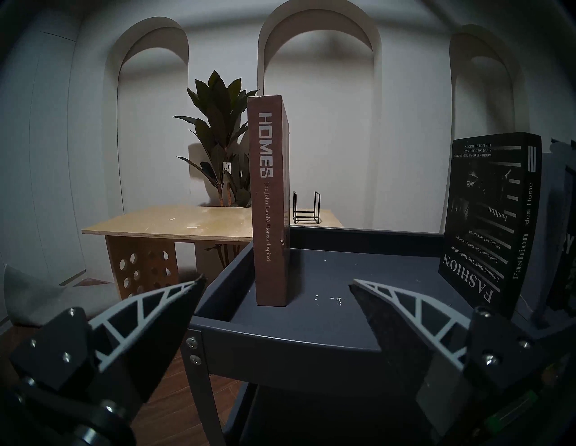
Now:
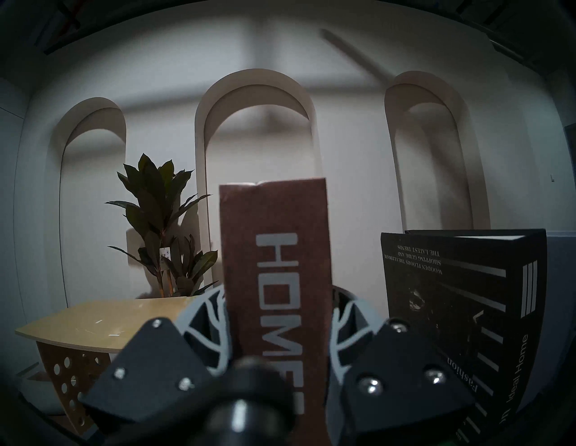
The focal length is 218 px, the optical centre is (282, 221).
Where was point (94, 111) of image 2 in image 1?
[152, 30]
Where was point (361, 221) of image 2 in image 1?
[410, 159]
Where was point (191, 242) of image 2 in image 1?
[249, 160]
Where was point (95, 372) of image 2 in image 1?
[159, 266]
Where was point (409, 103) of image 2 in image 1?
[471, 53]
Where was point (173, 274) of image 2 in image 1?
[232, 187]
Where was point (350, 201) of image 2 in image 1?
[403, 137]
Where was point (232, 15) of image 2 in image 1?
out of view
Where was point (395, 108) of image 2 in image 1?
[458, 54]
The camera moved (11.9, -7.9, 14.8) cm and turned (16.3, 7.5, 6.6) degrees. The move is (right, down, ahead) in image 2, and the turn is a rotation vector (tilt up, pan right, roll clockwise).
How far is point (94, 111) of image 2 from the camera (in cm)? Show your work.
Match in image 1: (152, 30)
Lens distortion: too large to triangulate
Estimated depth ≈ 148.9 cm
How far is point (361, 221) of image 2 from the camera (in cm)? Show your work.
Match in image 1: (410, 159)
Lens distortion: too large to triangulate
Estimated depth ≈ 137.3 cm
